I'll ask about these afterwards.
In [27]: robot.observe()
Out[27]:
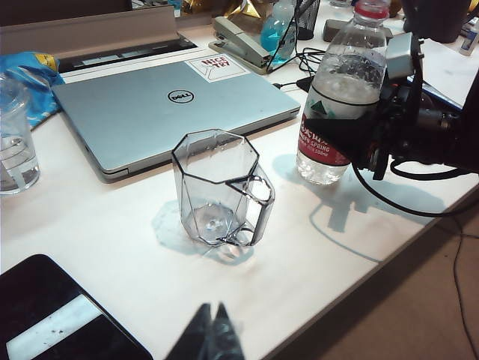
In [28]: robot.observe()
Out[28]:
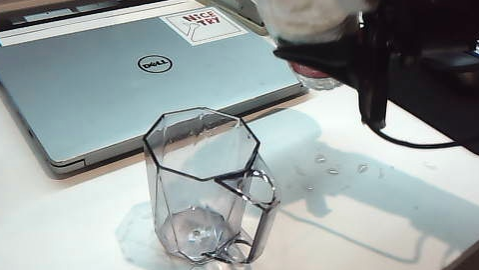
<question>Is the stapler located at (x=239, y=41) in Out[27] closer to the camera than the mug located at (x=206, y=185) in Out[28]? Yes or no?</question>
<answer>no</answer>
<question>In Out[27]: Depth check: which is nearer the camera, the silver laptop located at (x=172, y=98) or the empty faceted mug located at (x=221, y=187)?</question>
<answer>the empty faceted mug</answer>
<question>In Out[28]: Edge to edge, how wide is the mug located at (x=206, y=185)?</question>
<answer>88 millimeters</answer>
